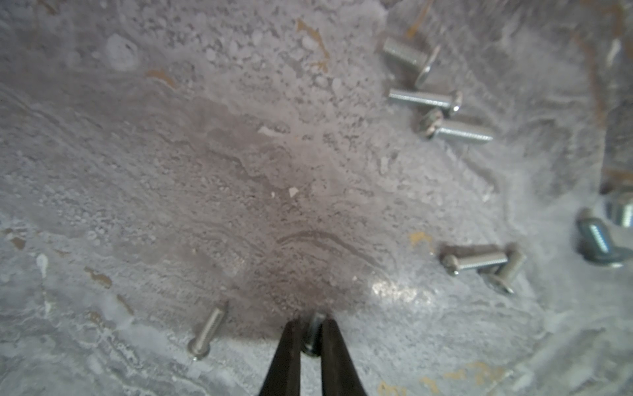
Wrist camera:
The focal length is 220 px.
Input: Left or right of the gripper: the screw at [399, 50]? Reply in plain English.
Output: Relative to my fingers, the screw at [399, 50] is on my right.
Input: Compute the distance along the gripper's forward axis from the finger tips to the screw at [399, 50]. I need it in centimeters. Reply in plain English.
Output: Only counting the approach direction, the screw at [399, 50] is forward of the fingertip plane by 1.6 centimetres.
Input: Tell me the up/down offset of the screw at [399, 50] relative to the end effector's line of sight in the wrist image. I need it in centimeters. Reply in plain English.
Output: Aligning the fingers with the screw at [399, 50], as seen in the wrist camera, takes a vertical move of 9.6 centimetres up.
